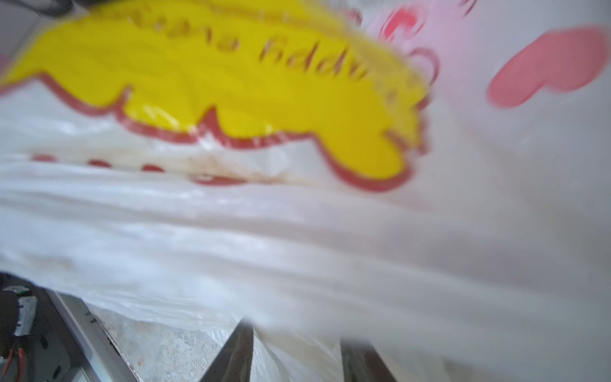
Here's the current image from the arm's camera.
Prompt: Say which is nearer to the lens: the point at x=346, y=362 or the point at x=271, y=358. Use a full sentence.
Response: Of the point at x=346, y=362 and the point at x=271, y=358, the one in front from the camera's view is the point at x=346, y=362.

Prompt: How far is it from the point at x=103, y=346 over to the point at x=346, y=362? A rough figure will do. Use a full sentence.
Response: Measured point to point, the point at x=103, y=346 and the point at x=346, y=362 are 25 cm apart.

Prompt: Given the point at x=100, y=315 and the point at x=267, y=352, return the one farther from the camera. Use a full sentence.
Response: Between the point at x=267, y=352 and the point at x=100, y=315, the one that lies farther from the camera is the point at x=100, y=315.

Prompt: Calculate the distance from the point at x=107, y=322 to the point at x=271, y=358. A rough figure will do. Use a full sentence.
Response: The estimated distance from the point at x=271, y=358 to the point at x=107, y=322 is 18 cm.

